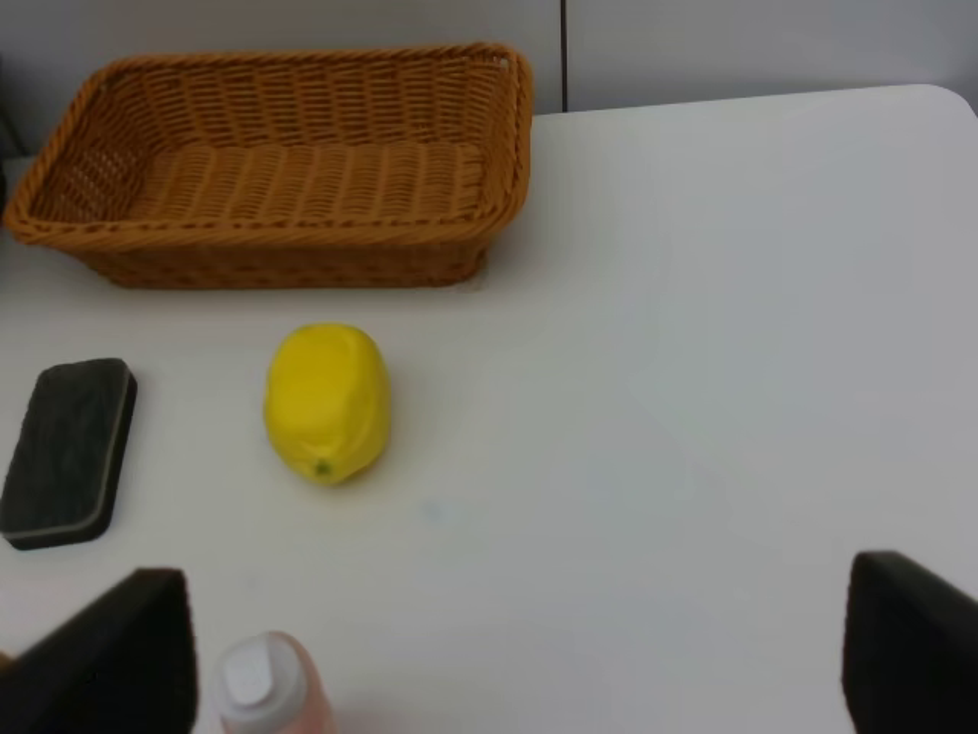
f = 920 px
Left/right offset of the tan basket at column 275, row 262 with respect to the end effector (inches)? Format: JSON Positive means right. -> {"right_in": -5}
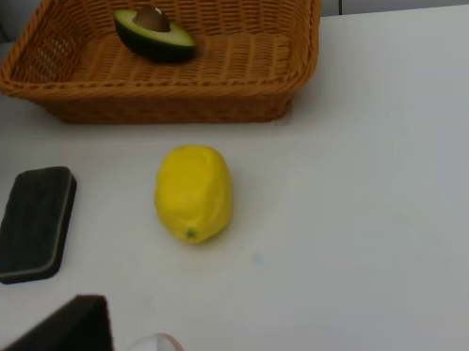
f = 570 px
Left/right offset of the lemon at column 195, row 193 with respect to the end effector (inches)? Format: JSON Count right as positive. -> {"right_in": -3}
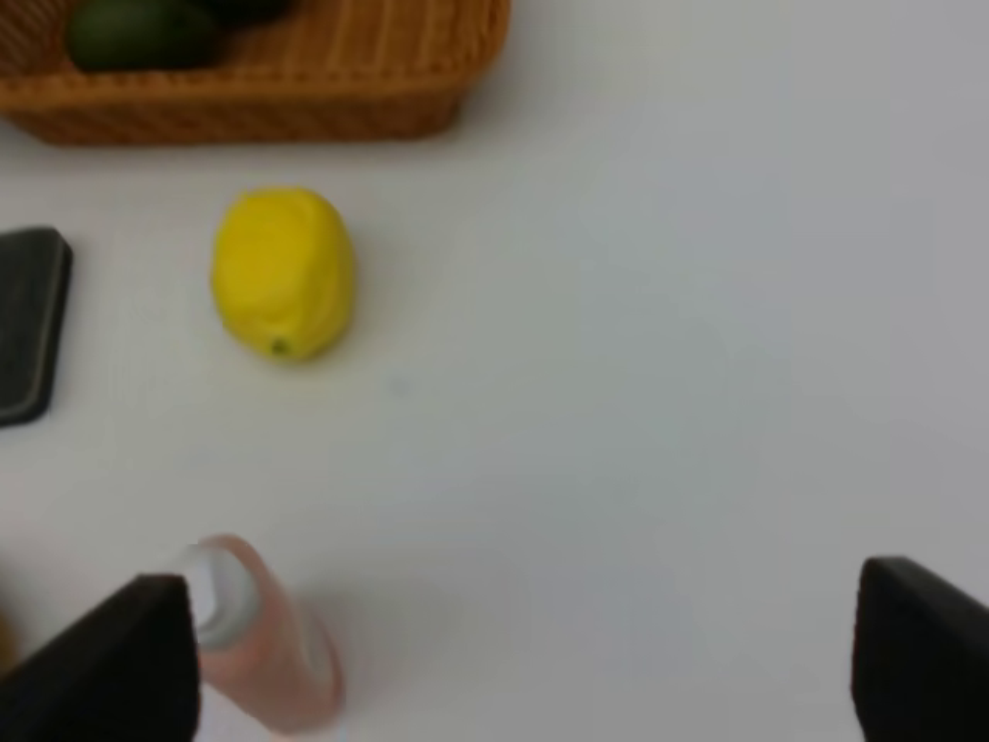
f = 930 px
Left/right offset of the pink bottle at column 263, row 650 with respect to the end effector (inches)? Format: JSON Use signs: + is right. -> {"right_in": -3}
